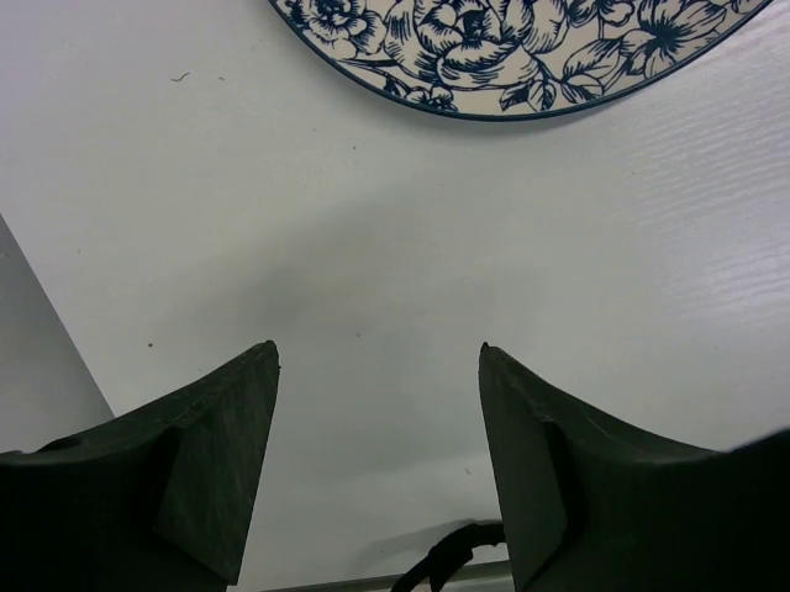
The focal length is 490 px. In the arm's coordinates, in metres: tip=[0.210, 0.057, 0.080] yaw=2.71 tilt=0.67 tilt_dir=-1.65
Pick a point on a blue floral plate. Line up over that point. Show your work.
Blue floral plate: pixel (459, 58)
Going straight down, the gripper lands at: (429, 295)
Offset right in the picture ≈ 0.014 m
Offset up in the picture ≈ 0.096 m
Picture right, in the arm's axes = (cos(yaw), sin(yaw)) = (cos(2.71), sin(2.71)) = (-0.908, 0.418)
Picture up, in the arm's axes = (-sin(yaw), cos(yaw)) = (-0.418, -0.908)
Move = offset right × picture right + offset up × picture up = 0.014 × (-0.908, 0.418) + 0.096 × (-0.418, -0.908) = (-0.053, -0.081) m
New position = tip + move = (0.210, 0.057) + (-0.053, -0.081) = (0.157, -0.024) m
Distance to move = √((-0.053)² + (-0.081)²) = 0.097 m
Lined up before the move (within 0.02 m)? 0.097 ≥ 0.02, so no
